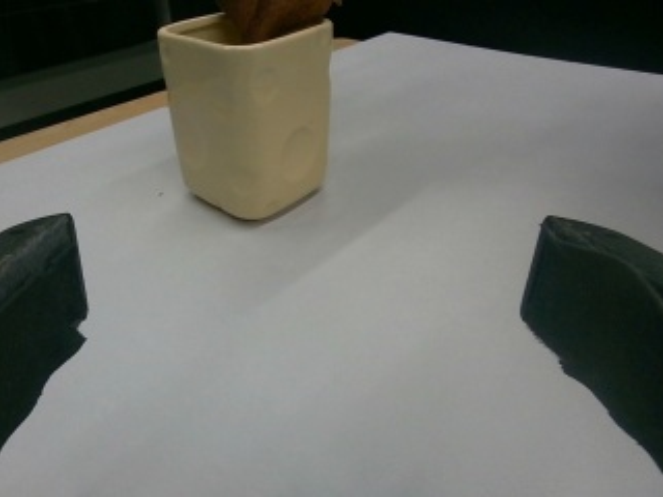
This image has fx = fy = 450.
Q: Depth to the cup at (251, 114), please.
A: 0.240 meters.
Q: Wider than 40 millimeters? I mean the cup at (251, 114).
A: Yes.
